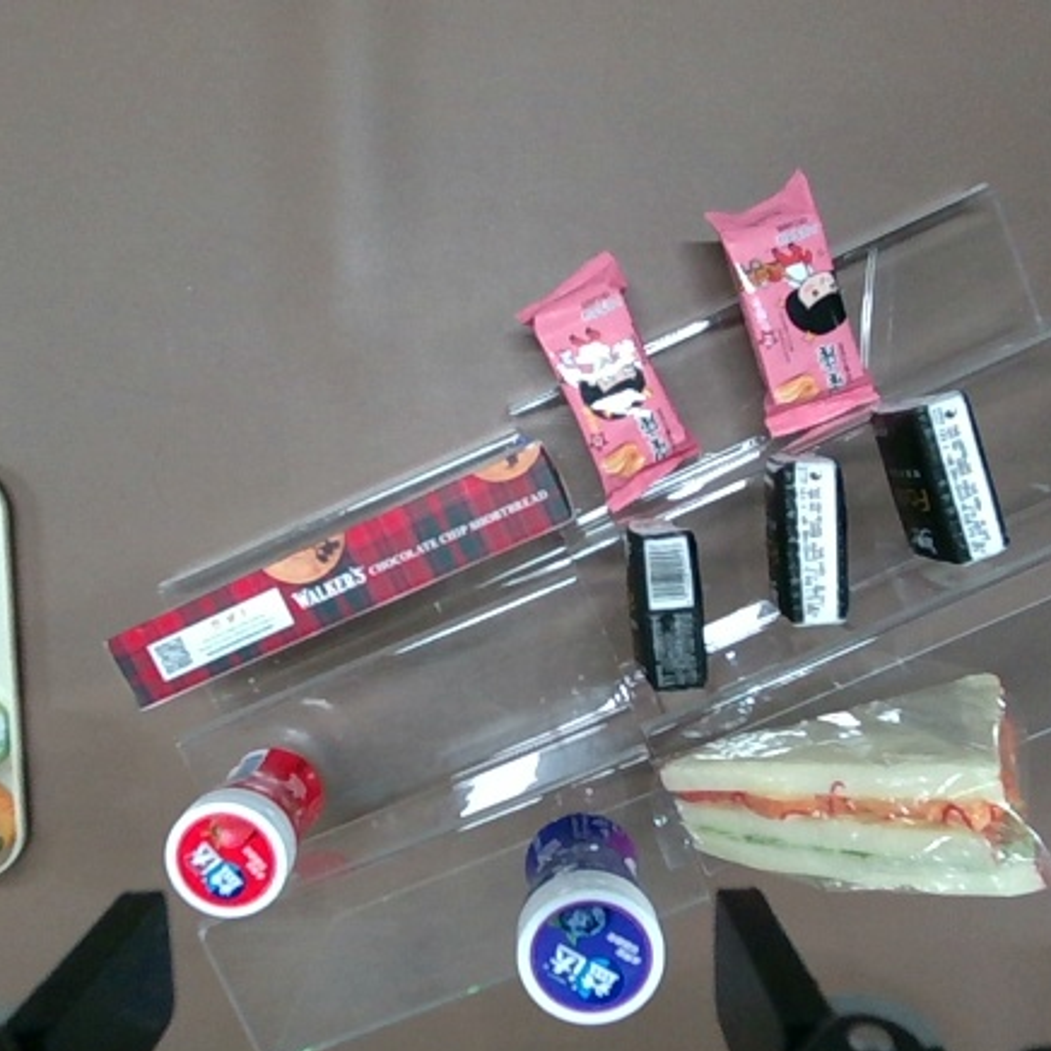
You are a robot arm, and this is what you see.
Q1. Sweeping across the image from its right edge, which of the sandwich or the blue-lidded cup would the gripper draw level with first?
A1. The sandwich.

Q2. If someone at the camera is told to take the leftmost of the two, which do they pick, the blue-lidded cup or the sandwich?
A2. The blue-lidded cup.

